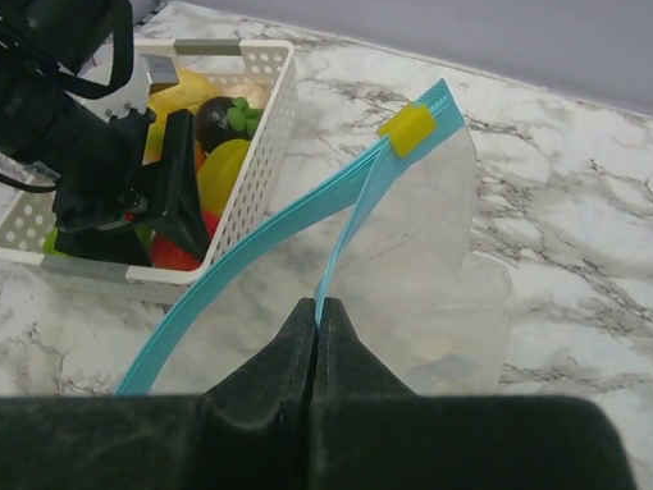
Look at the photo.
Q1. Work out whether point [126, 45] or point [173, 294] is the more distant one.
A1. point [173, 294]

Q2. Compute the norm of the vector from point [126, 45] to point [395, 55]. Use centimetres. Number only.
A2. 38.5

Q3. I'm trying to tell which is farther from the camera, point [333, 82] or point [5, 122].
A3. point [333, 82]

